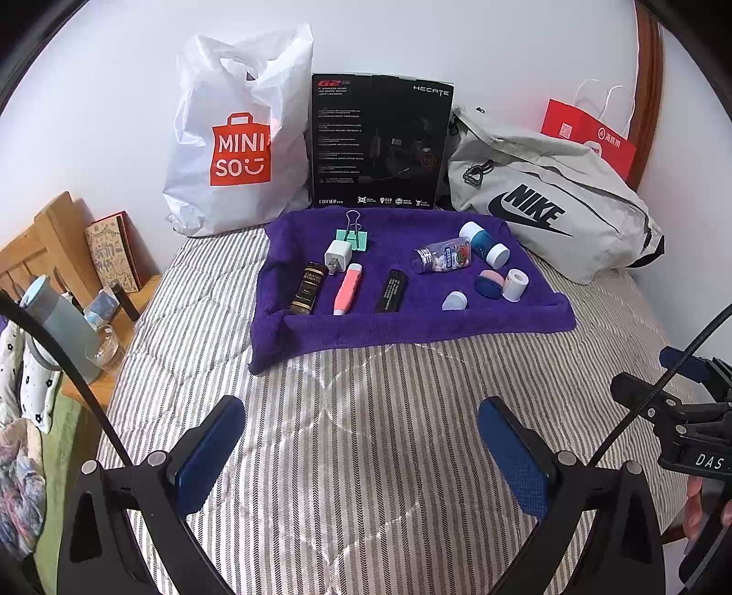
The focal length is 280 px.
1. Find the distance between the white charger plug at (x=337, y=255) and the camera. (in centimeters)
The white charger plug at (x=337, y=255) sits about 32.3 centimeters away.
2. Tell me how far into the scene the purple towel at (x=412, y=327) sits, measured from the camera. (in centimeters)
The purple towel at (x=412, y=327) sits about 26.2 centimeters away.
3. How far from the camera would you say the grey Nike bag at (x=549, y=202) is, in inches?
The camera is 13.0 inches from the grey Nike bag at (x=549, y=202).
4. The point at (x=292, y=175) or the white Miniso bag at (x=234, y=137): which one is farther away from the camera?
The point at (x=292, y=175) is farther.
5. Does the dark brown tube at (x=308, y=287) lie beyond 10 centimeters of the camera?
yes
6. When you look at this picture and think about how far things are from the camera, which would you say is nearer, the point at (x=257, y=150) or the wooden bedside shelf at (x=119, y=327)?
Pretty sure it's the point at (x=257, y=150).
